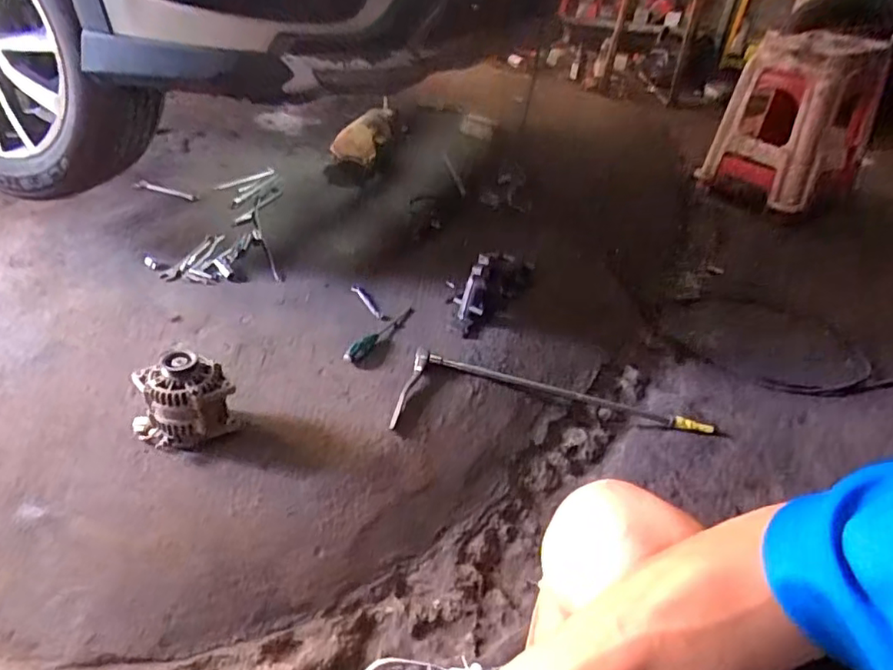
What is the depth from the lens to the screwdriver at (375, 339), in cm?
131.6
